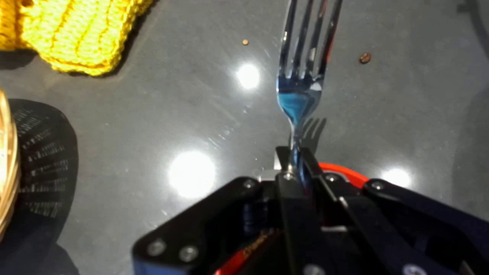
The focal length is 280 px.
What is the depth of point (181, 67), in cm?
27.5
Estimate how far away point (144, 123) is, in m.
0.262
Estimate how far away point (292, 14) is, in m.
0.135
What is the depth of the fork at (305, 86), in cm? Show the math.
Actual size ≈ 2.5 cm
Edge pixels: (276, 80), (322, 90)
Size in pixels = sqrt((322 - 276)^2 + (90 - 80)^2) = 47 px
Distance from the camera = focal length * actual size / size in pixels = 280 * 2.5 / 47 = 14.9 cm
